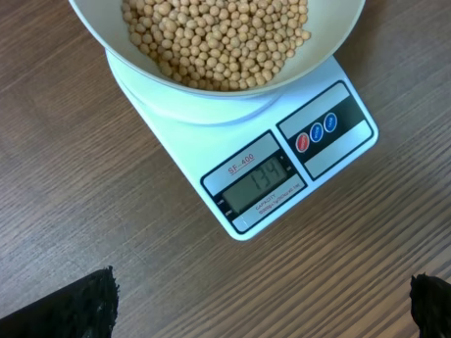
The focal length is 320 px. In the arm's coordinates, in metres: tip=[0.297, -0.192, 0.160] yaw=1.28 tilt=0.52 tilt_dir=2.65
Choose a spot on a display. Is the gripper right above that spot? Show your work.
Display: pixel (266, 176)
Going straight down, the gripper lands at: (247, 229)
Offset right in the image ≈ 0.014 m
Offset up in the image ≈ 0.041 m
Image right, in the arm's axes = (cos(yaw), sin(yaw)) = (cos(1.28), sin(1.28)) = (0.287, 0.958)
Image up, in the arm's axes = (-sin(yaw), cos(yaw)) = (-0.958, 0.287)
Move = offset right × image right + offset up × image up = 0.014 × (0.287, 0.958) + 0.041 × (-0.958, 0.287) = (-0.035, 0.025) m
New position = tip + move = (0.297, -0.192) + (-0.035, 0.025) = (0.262, -0.167) m
Distance to move = √((-0.035)² + 0.025²) = 0.043 m
Lined up (within 0.02 m)? 0.043 ≥ 0.02, so no
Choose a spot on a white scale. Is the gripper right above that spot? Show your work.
White scale: pixel (259, 147)
Going straight down, the gripper lands at: (247, 229)
Offset right in the image ≈ 0.007 m
Offset up in the image ≈ 0.064 m
Image right, in the arm's axes = (cos(yaw), sin(yaw)) = (cos(1.28), sin(1.28)) = (0.287, 0.958)
Image up, in the arm's axes = (-sin(yaw), cos(yaw)) = (-0.958, 0.287)
Move = offset right × image right + offset up × image up = 0.007 × (0.287, 0.958) + 0.064 × (-0.958, 0.287) = (-0.059, 0.025) m
New position = tip + move = (0.297, -0.192) + (-0.059, 0.025) = (0.238, -0.167) m
Distance to move = √((-0.059)² + 0.025²) = 0.064 m
Lined up (within 0.02 m)? 0.064 ≥ 0.02, so no
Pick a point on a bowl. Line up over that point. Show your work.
Bowl: pixel (333, 14)
Going straight down, the gripper lands at: (247, 229)
Offset right in the image ≈ 0.052 m
Offset up in the image ≈ 0.147 m
Image right, in the arm's axes = (cos(yaw), sin(yaw)) = (cos(1.28), sin(1.28)) = (0.287, 0.958)
Image up, in the arm's axes = (-sin(yaw), cos(yaw)) = (-0.958, 0.287)
Move = offset right × image right + offset up × image up = 0.052 × (0.287, 0.958) + 0.147 × (-0.958, 0.287) = (-0.126, 0.092) m
New position = tip + move = (0.297, -0.192) + (-0.126, 0.092) = (0.171, -0.100) m
Distance to move = √((-0.126)² + 0.092²) = 0.156 m
Lined up before moving (within 0.02 m)? 0.156 ≥ 0.02, so no
